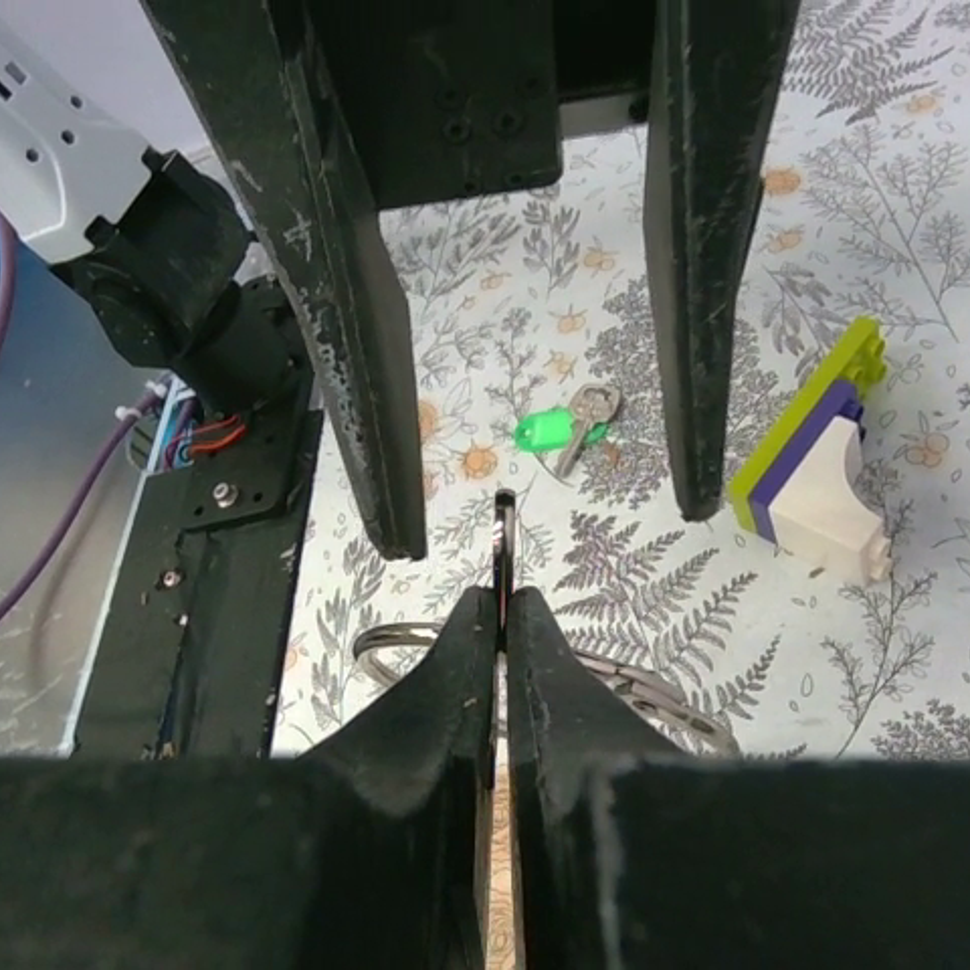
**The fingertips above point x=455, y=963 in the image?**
yes

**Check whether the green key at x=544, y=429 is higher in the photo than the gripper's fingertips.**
yes

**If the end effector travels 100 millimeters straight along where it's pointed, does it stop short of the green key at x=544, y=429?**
yes

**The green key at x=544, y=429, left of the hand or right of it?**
right

